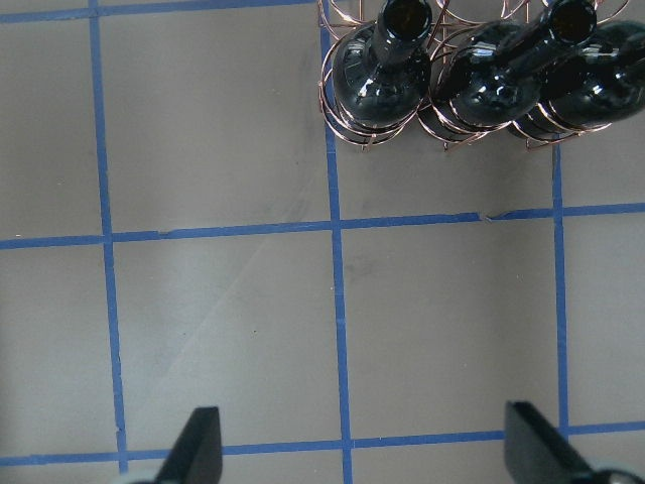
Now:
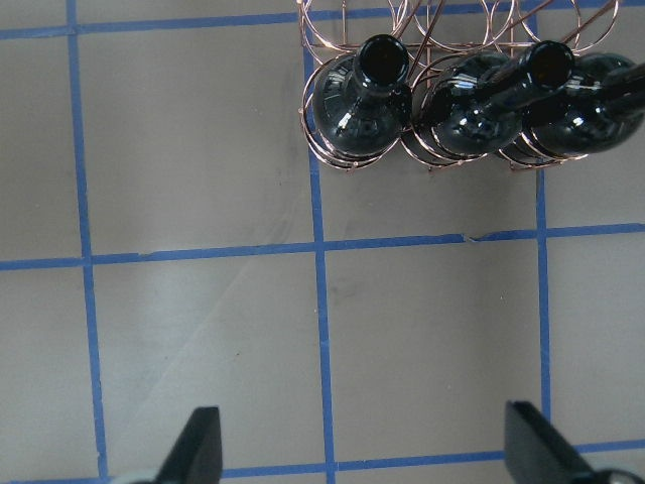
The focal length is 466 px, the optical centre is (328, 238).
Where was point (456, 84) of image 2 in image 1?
[474, 52]
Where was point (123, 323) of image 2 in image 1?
[142, 299]
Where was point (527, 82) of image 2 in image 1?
[549, 38]
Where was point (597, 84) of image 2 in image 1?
[616, 50]
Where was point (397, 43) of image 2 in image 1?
[420, 0]
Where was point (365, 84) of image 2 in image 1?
[388, 42]
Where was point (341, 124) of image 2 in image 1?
[361, 92]
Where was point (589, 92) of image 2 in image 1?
[608, 59]
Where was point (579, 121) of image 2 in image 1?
[598, 89]
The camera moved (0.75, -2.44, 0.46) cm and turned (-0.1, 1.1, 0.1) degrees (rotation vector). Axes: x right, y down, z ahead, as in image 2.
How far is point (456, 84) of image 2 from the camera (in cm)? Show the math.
Same point in image 1: (474, 52)
Lens distortion: small
With the camera's turn undone = (474, 52) rotated by (0.1, -1.1, -0.1) degrees = (464, 52)
Parallax in y = 52 - 84 = -32 px
Pixels from centre = 52 - 238 = -186 px
Depth = (focal length · move down - pixels from centre · move ahead) / parallax = (466 · (-2.44) - (-186) · 0.46) / (-32) = (-1137.04 - (-85.56)) / (-32) = -1051.48 / (-32) = 32.9 cm
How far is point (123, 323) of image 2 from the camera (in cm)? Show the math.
Same point in image 1: (142, 299)
Lens distortion: small
With the camera's turn undone = (142, 299) rotated by (0.1, -1.1, -0.1) degrees = (132, 299)
Parallax in y = 299 - 323 = -24 px
Pixels from centre = 299 - 238 = 61 px
Depth = (focal length · move down - pixels from centre · move ahead) / parallax = (466 · (-2.44) - 61 · 0.46) / (-24) = (-1137.04 - 28.06) / (-24) = -1165.1 / (-24) = 48.5 cm
